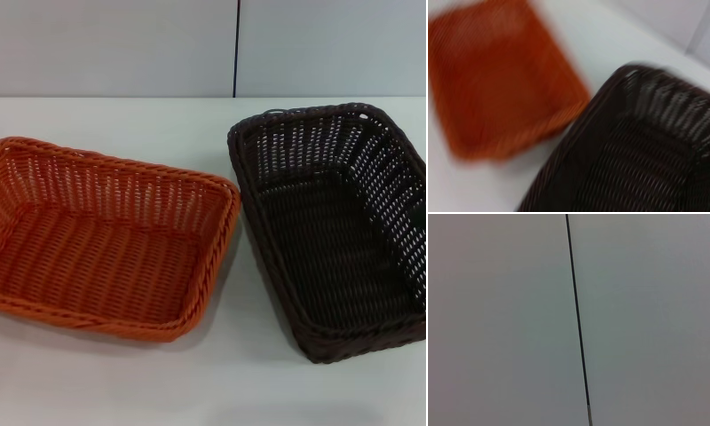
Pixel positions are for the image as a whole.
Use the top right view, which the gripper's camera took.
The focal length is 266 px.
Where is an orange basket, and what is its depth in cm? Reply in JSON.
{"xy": [503, 79], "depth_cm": 49.7}
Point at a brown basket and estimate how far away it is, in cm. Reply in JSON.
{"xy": [635, 149], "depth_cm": 40.9}
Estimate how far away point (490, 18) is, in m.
0.498
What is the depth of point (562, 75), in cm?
40.9
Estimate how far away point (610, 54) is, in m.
0.537
